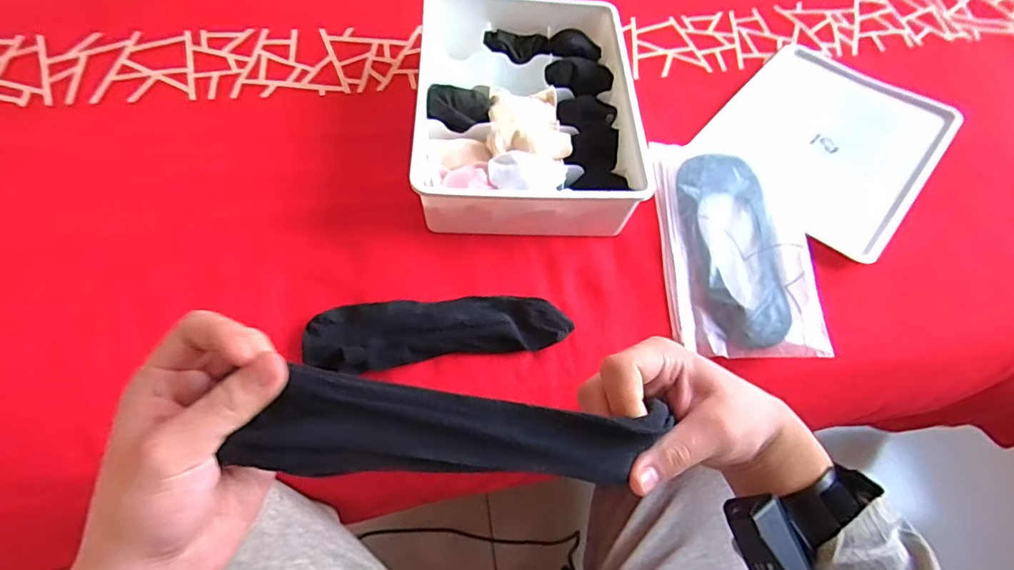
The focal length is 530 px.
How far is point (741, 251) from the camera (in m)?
0.488
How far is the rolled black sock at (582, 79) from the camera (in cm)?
57.1
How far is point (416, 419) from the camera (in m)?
0.265
